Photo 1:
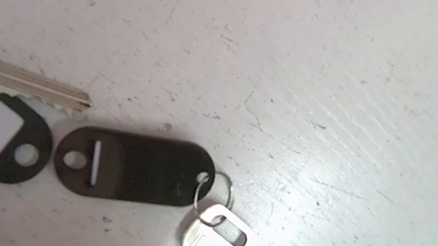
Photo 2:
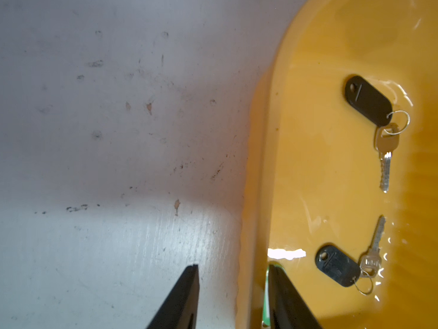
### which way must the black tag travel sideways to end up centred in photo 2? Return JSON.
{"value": "left"}

